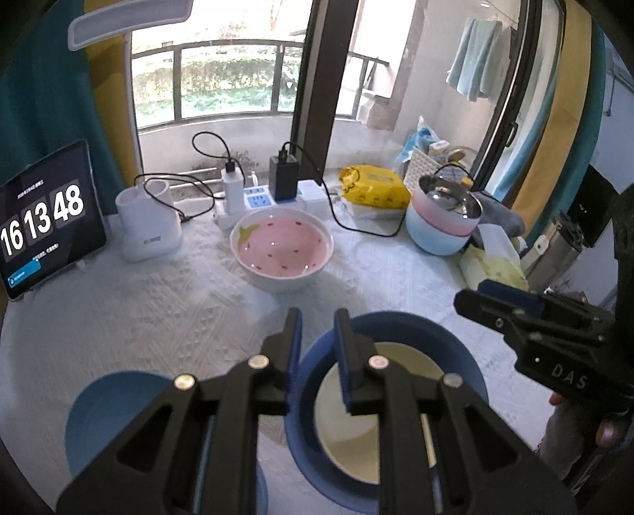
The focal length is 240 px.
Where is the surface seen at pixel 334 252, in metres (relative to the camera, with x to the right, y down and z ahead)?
(0.028, -0.004, 0.354)

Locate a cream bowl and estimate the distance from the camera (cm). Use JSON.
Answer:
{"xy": [353, 428], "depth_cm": 17.6}

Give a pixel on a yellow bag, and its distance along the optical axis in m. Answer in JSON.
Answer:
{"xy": [377, 186], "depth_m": 0.390}

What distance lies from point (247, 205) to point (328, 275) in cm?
16.6

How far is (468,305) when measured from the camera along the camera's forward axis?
13.0 cm

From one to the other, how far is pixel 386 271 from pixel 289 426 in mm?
263

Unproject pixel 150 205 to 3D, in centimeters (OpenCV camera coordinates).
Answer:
(-23.3, -7.2, 28.2)

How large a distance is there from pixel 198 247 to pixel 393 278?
0.929 ft

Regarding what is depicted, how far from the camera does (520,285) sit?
29.8 cm

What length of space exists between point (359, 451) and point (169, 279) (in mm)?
293

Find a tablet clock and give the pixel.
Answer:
[44, 222]

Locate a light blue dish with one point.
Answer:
[115, 416]

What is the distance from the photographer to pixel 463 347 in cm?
17.5

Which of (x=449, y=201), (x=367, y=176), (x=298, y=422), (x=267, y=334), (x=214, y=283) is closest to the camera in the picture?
(x=298, y=422)

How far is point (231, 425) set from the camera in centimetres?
4.9

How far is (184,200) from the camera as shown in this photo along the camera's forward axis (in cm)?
37.8

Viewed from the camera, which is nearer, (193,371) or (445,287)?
(193,371)

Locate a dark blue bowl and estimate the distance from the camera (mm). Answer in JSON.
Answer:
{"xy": [448, 341], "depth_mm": 183}

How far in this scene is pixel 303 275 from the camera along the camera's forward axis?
0.244 metres

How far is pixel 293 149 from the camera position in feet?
1.715

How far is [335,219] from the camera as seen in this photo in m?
0.405

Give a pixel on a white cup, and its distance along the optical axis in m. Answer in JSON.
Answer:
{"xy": [149, 222], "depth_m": 0.291}

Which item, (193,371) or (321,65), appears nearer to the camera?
(193,371)
